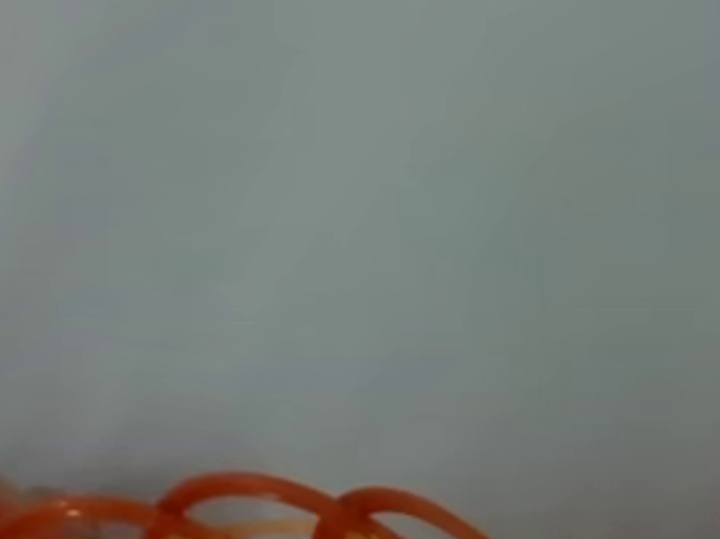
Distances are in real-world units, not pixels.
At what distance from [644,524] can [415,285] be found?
3.01 inches

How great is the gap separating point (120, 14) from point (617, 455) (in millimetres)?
204

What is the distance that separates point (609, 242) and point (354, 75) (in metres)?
0.09

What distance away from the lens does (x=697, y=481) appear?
0.28 meters

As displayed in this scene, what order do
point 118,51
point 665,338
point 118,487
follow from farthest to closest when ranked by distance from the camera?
point 118,51 → point 118,487 → point 665,338

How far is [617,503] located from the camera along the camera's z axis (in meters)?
0.29

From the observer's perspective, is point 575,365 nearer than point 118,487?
Yes

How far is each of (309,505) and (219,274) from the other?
0.07 m

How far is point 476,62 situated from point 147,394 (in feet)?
0.34

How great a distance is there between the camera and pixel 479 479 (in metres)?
0.30

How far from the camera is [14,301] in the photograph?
40.0 centimetres

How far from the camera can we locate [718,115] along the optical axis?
313 millimetres

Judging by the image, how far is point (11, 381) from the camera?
0.39 m

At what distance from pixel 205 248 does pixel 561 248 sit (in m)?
0.09

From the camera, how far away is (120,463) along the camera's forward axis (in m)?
0.36

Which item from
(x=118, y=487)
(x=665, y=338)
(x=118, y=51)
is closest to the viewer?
(x=665, y=338)

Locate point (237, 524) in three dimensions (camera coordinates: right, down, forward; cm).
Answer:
(-2.5, 5.2, 33.0)

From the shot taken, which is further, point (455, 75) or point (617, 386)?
point (455, 75)

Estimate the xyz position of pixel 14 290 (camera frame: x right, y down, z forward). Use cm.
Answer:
(-8.5, 0.5, 40.2)

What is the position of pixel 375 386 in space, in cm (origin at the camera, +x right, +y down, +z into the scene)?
(0.3, 2.4, 32.9)

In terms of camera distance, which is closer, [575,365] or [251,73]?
[575,365]

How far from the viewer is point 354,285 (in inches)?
13.53

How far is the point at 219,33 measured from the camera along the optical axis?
1.327ft
